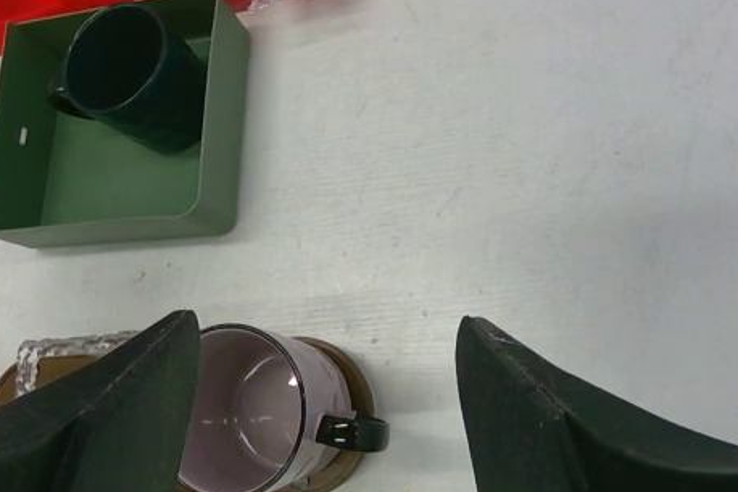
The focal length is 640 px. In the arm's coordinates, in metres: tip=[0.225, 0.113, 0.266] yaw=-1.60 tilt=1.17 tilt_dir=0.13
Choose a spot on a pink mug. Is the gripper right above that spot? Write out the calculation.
Pink mug: pixel (253, 412)
Where the gripper would land: (478, 389)
Error right in the picture ≈ -0.138 m
Error up in the picture ≈ -0.014 m
Picture right, in the arm's axes = (cos(yaw), sin(yaw)) = (cos(-1.60), sin(-1.60)) = (-0.029, -1.000)
Picture up, in the arm's axes = (-sin(yaw), cos(yaw)) = (1.000, -0.029)
Move = error right × picture right + error up × picture up = -0.138 × (-0.029, -1.000) + (-0.014) × (1.000, -0.029) = (-0.010, 0.138) m
Target = tip + move = (0.225, 0.113) + (-0.010, 0.138) = (0.215, 0.251) m
Distance to move = √((-0.010)² + 0.138²) = 0.138 m
Lined up (within 0.02 m)? 0.138 ≥ 0.02, so no
